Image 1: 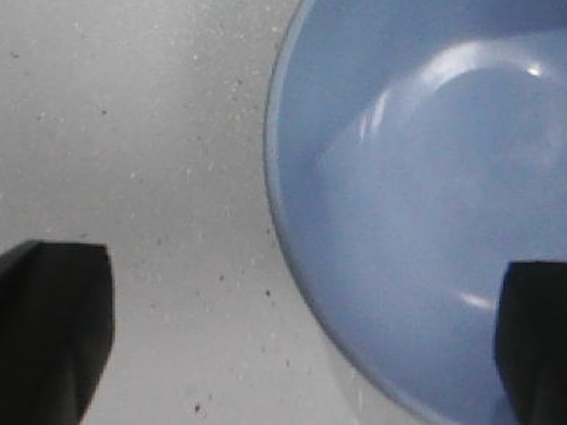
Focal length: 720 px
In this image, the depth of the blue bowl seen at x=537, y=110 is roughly 21.9 centimetres.
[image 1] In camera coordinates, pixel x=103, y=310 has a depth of 10.6 centimetres.
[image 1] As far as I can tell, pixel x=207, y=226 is 22.2 centimetres from the camera.
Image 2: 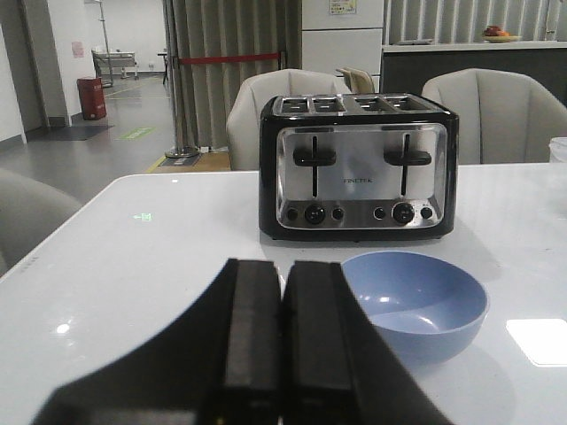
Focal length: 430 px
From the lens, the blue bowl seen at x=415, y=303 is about 43.7 centimetres away.
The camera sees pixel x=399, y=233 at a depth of 57.7 centimetres.
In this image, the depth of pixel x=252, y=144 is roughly 144.3 centimetres.
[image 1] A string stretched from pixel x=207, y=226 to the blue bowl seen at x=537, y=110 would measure 10.8 centimetres.
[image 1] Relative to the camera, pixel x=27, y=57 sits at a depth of 22.5 centimetres.
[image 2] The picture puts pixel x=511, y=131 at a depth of 139.1 centimetres.
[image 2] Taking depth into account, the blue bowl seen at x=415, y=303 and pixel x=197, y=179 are 57.1 centimetres apart.
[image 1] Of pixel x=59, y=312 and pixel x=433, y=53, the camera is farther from pixel x=433, y=53.
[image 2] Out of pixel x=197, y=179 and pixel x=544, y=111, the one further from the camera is pixel x=544, y=111.
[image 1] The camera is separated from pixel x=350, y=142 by 21.3 centimetres.
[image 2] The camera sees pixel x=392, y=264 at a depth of 44.8 centimetres.
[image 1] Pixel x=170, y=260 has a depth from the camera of 22.2 centimetres.
